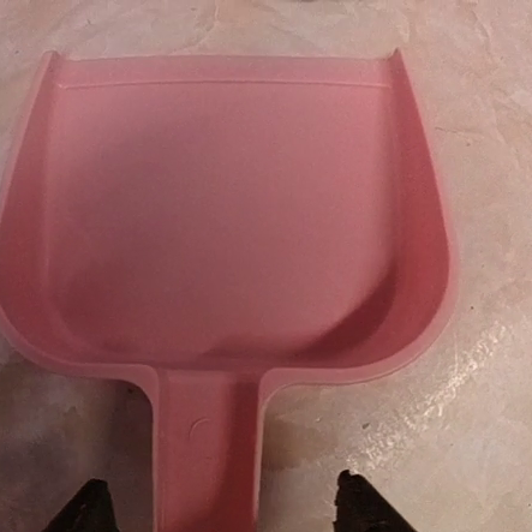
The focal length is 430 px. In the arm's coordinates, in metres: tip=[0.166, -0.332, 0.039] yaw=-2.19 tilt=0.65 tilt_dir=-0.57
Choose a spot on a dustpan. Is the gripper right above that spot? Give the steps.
Dustpan: at (223, 233)
Where the gripper would land: (226, 498)
Error right in the picture ≈ -0.001 m
Error up in the picture ≈ 0.077 m
Picture right, in the arm's axes = (cos(yaw), sin(yaw)) = (cos(-2.19), sin(-2.19)) = (-0.580, -0.814)
Picture up, in the arm's axes = (-sin(yaw), cos(yaw)) = (0.814, -0.580)
Move = error right · picture right + error up · picture up = -0.001 · (-0.580, -0.814) + 0.077 · (0.814, -0.580) = (0.063, -0.044) m
New position = tip + move = (0.166, -0.332) + (0.063, -0.044) = (0.229, -0.376) m
Length of the move = √(0.063² + (-0.044)²) = 0.077 m
Lined up (within 0.02 m)? 0.077 ≥ 0.02, so no
